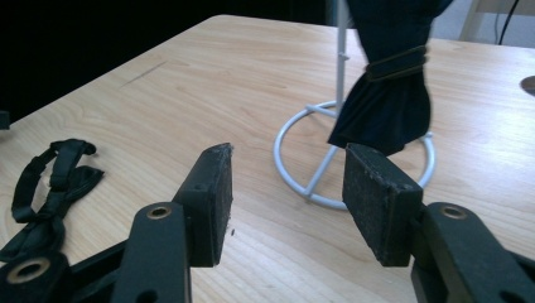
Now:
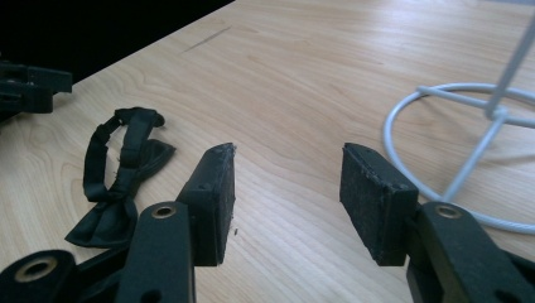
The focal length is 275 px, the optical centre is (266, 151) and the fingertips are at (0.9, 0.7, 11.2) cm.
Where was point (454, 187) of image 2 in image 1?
[313, 181]
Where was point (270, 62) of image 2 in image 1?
[195, 91]
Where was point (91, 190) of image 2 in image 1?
[19, 212]
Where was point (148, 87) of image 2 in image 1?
[86, 120]
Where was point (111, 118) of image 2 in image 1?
[47, 149]
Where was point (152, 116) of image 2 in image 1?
[80, 146]
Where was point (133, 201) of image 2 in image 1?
[62, 220]
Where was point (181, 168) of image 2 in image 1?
[108, 188]
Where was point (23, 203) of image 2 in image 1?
out of view
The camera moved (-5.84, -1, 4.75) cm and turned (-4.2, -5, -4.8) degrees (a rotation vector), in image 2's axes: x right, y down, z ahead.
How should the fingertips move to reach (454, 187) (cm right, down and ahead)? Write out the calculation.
Same point in image 1: (313, 181)
Lens distortion: small
With the camera's turn undone = (313, 181) rotated by (4.2, 5, 4.8) degrees = (336, 166)
Shift in x = 336 − 454 = -118 px
Pixels from centre = 336 − 266 = 70 px
Depth = (focal length × move right − pixels from centre × move ahead) ÷ shift = (275 × (-5.84) − 70 × 4.75) ÷ (-118) = (-1606 − 332.5) ÷ (-118) = -1938.5 ÷ (-118) = 16.4 cm
Right of the camera = (x − centre x) × depth ÷ focal length = (454 − 266) × 16.4 ÷ 275 = 11.2 cm
Down from the camera = (y − centre y) × depth ÷ focal length = (187 − 151) × 16.4 ÷ 275 = 2.1 cm
From the fingertips = (right, down, depth) − fingertips = (11.2, 2.1, 16.4) − (0.9, 0.7, 11.2) = (10.3, 1.4, 5.2) cm
Would the fingertips close on that exact spot? no
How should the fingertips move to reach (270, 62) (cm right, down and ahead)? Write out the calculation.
Same point in image 1: (195, 91)
Lens distortion: small
With the camera's turn undone = (195, 91) rotated by (4.2, 5, 4.8) degrees = (225, 66)
Shift in x = 225 − 270 = -45 px
Pixels from centre = 225 − 266 = -41 px
Depth = (focal length × move right − pixels from centre × move ahead) ÷ shift = (275 × (-5.84) − (-41) × 4.75) ÷ (-45) = (-1606 − (-194.75)) ÷ (-45) = -1411.25 ÷ (-45) = 31.4 cm
Right of the camera = (x − centre x) × depth ÷ focal length = (270 − 266) × 31.4 ÷ 275 = 0.5 cm
Down from the camera = (y − centre y) × depth ÷ focal length = (62 − 151) × 31.4 ÷ 275 = -10.2 cm
From the fingertips = (right, down, depth) − fingertips = (0.5, -10.2, 31.4) − (0.9, 0.7, 11.2) = (-0.4, -10.9, 20.2) cm
Would the fingertips close on that exact spot? no
